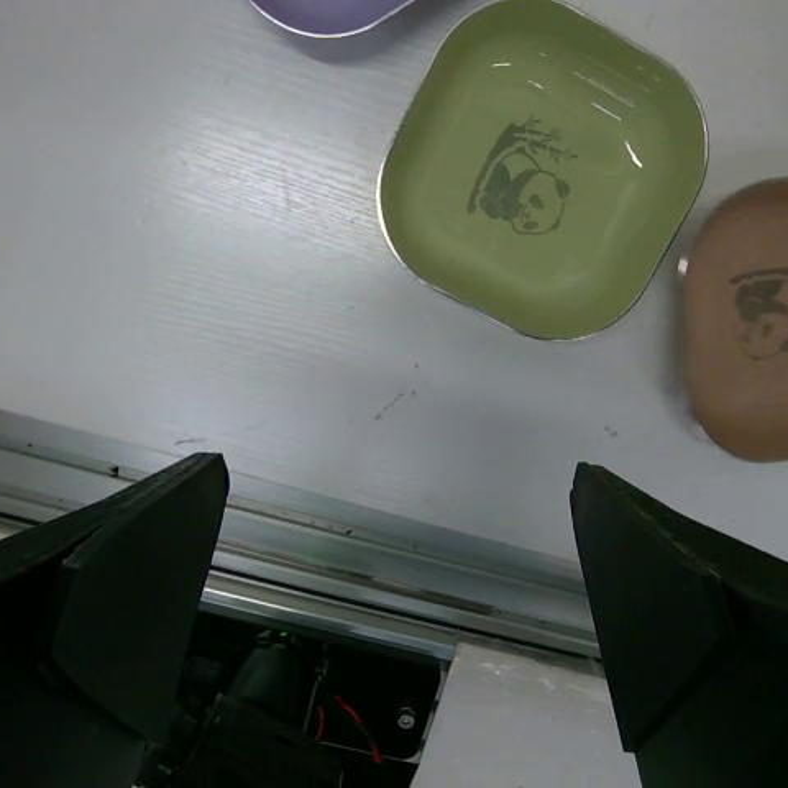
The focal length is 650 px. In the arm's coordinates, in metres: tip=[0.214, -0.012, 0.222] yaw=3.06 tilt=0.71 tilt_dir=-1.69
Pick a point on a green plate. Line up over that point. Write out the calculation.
Green plate: at (542, 173)
Spot straight below the gripper: (398, 364)
Gap right in the image ≈ 0.076 m
Gap up in the image ≈ 0.103 m
Image right, in the arm's axes = (cos(yaw), sin(yaw)) = (cos(3.06), sin(3.06)) = (-0.997, 0.082)
Image up, in the arm's axes = (-sin(yaw), cos(yaw)) = (-0.082, -0.997)
Move = gap right × image right + gap up × image up = 0.076 × (-0.997, 0.082) + 0.103 × (-0.082, -0.997) = (-0.084, -0.096) m
New position = tip + move = (0.214, -0.012) + (-0.084, -0.096) = (0.130, -0.108) m
Length of the move = √((-0.084)² + (-0.096)²) = 0.128 m
Already lined up (within 0.02 m)? 0.128 ≥ 0.02, so no
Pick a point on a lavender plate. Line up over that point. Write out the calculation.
Lavender plate: at (324, 25)
Spot straight below the gripper: (398, 364)
Gap right in the image ≈ -0.037 m
Gap up in the image ≈ 0.172 m
Image right, in the arm's axes = (cos(yaw), sin(yaw)) = (cos(3.06), sin(3.06)) = (-0.997, 0.082)
Image up, in the arm's axes = (-sin(yaw), cos(yaw)) = (-0.082, -0.997)
Move = gap right × image right + gap up × image up = -0.037 × (-0.997, 0.082) + 0.172 × (-0.082, -0.997) = (0.023, -0.175) m
New position = tip + move = (0.214, -0.012) + (0.023, -0.175) = (0.237, -0.187) m
Length of the move = √(0.023² + (-0.175)²) = 0.177 m
Already lined up (within 0.02 m)? 0.177 ≥ 0.02, so no
